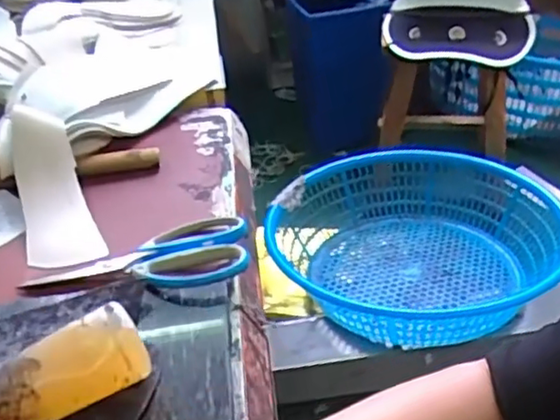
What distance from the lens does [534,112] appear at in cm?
203.6

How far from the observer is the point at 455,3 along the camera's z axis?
171.7cm

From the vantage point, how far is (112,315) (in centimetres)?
40.5

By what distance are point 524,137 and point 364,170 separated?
877mm

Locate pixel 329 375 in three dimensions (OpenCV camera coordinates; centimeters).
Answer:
(8.6, 28.8, 110.7)

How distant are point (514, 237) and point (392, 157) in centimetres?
31.8

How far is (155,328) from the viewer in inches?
18.17

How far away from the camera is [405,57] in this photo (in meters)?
1.565

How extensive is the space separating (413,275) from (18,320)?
0.897m

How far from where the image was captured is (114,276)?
52.4 centimetres

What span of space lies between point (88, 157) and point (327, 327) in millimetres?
618

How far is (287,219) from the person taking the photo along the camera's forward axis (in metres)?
1.355

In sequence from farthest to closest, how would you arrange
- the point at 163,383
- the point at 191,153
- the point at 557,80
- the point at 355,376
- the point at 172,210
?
the point at 557,80 → the point at 355,376 → the point at 191,153 → the point at 172,210 → the point at 163,383

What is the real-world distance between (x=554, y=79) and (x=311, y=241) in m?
1.137

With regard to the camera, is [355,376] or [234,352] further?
[355,376]

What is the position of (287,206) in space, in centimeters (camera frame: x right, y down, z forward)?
(1.6, -0.8, 131.1)

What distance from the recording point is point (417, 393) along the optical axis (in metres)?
0.371

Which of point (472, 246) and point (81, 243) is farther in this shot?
point (472, 246)

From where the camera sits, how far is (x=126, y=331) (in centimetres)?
40.1

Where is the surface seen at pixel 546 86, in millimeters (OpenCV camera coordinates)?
(848, -394, 2010)

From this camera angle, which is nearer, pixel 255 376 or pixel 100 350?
pixel 100 350

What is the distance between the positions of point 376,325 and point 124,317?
2.352 ft

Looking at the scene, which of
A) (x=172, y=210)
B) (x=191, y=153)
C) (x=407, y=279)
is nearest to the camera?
(x=172, y=210)
